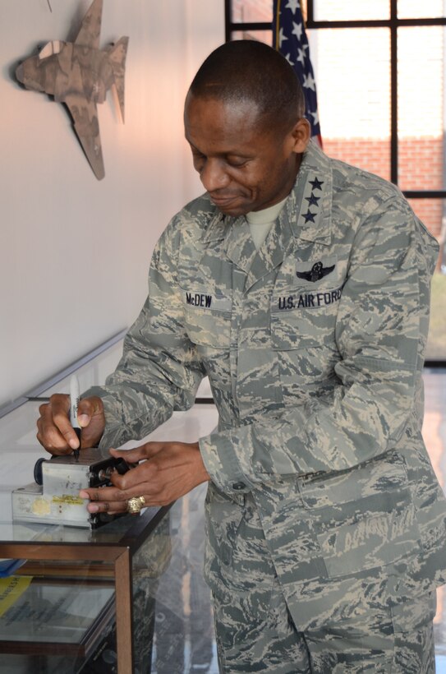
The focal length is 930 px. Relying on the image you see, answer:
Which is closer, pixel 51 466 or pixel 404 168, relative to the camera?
pixel 51 466

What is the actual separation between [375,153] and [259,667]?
315 inches

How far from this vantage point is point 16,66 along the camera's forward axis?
3342 millimetres

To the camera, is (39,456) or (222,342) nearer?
(222,342)

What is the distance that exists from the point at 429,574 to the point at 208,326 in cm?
56

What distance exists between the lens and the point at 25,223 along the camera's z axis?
3.45 metres

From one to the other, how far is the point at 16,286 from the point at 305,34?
3943mm

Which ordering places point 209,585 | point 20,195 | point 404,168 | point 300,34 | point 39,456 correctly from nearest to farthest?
point 209,585
point 39,456
point 20,195
point 300,34
point 404,168

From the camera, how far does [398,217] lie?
142 centimetres

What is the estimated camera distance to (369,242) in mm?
1420

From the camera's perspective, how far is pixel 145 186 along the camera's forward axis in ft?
19.6

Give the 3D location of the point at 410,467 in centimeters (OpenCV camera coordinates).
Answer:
(31, 22, 153)

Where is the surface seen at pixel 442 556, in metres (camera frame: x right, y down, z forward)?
(0.37, 0.37, 1.56)

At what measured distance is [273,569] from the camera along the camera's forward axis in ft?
5.19

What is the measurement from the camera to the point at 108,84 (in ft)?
15.6

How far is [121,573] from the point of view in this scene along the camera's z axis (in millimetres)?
1454

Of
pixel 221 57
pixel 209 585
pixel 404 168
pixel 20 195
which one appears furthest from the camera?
pixel 404 168

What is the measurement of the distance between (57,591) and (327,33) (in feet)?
27.2

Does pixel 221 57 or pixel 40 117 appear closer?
pixel 221 57

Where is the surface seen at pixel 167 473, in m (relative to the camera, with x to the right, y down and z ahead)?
(-0.09, 0.21, 1.42)

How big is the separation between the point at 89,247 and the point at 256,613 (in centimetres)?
306

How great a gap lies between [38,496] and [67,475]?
0.10 m

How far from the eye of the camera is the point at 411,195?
359 inches
